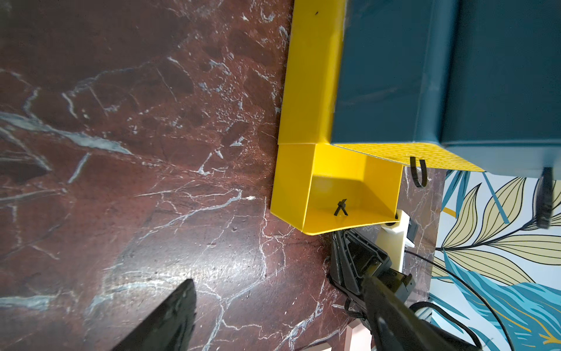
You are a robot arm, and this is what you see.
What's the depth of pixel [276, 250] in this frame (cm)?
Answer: 24.3
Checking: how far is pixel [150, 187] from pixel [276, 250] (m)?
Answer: 0.152
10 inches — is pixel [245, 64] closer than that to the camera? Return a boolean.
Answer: True
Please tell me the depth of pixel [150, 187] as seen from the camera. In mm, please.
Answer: 159
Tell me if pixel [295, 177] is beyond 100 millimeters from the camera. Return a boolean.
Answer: True
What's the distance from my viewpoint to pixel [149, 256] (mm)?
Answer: 163
